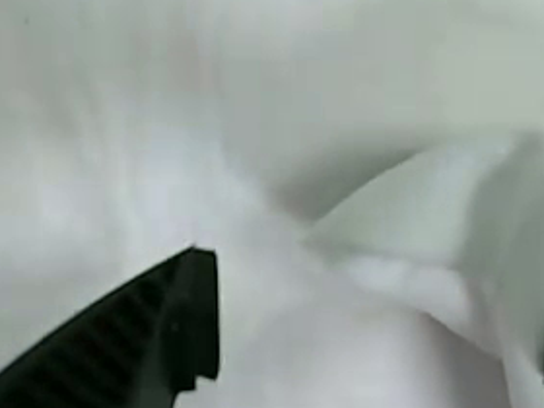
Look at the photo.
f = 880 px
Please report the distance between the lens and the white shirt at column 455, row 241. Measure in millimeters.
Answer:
Approximately 140 mm.
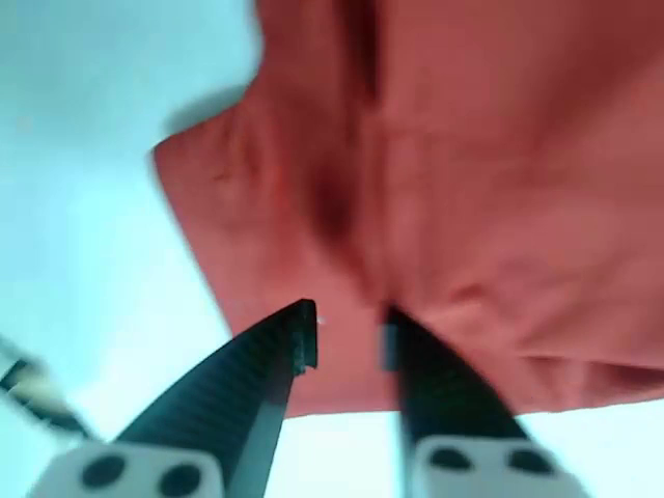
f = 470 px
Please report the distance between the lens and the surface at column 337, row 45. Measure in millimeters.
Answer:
Approximately 113 mm.
